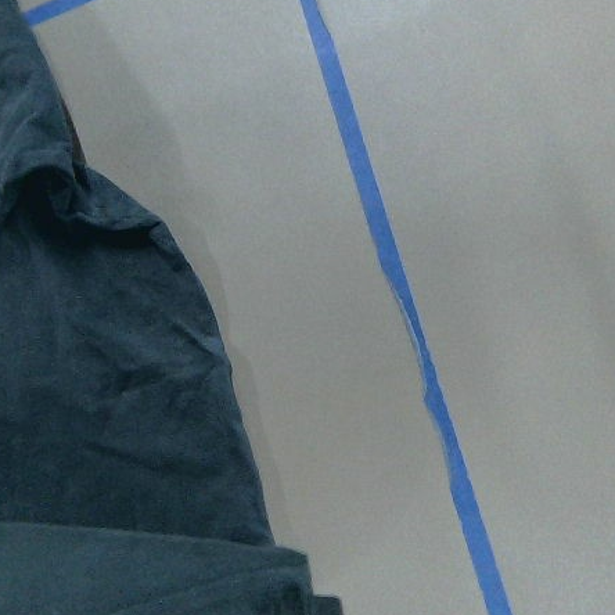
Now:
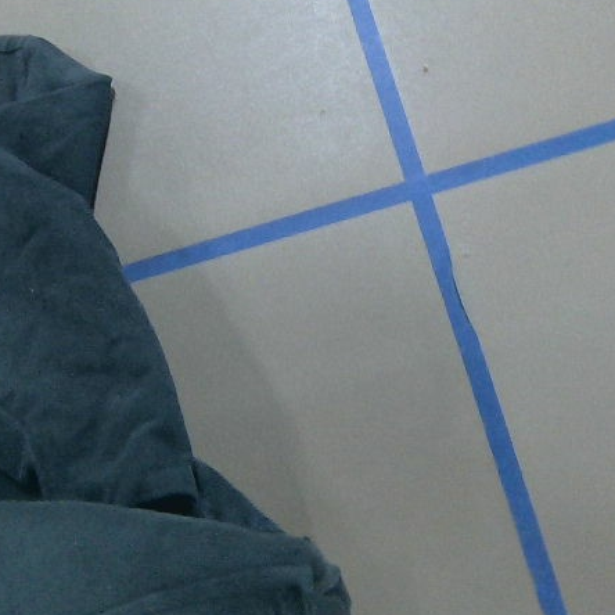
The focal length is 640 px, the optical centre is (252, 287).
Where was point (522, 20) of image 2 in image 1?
out of view
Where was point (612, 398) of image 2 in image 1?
[452, 81]
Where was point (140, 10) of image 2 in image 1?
out of view
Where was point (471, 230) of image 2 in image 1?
out of view
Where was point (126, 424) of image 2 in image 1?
[15, 125]
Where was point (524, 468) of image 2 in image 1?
[370, 151]
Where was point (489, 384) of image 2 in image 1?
[342, 80]
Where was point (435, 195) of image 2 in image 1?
out of view
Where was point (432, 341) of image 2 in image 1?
[292, 46]
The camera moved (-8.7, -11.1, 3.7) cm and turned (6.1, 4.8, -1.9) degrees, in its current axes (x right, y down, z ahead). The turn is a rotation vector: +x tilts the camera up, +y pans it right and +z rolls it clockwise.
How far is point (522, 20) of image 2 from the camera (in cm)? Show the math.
Same point in image 1: out of view, so can't triangulate
Depth ≈ 31.6 cm
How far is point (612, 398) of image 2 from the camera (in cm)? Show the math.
Same point in image 1: (452, 81)
Lens distortion: small
With the camera's turn undone = (452, 81) rotated by (-6.1, -4.8, 1.9) degrees = (395, 163)
Disparity in y = 163 - 398 = -235 px
Pixels from centre = 163 - 287 = -124 px
Depth = (focal length × move down - pixels from centre × move ahead) / disparity = (640 × (-11.1) - (-124) × 3.7) / (-235) = (-7104 - (-458.8)) / (-235) = -6645.2 / (-235) = 28.3 cm
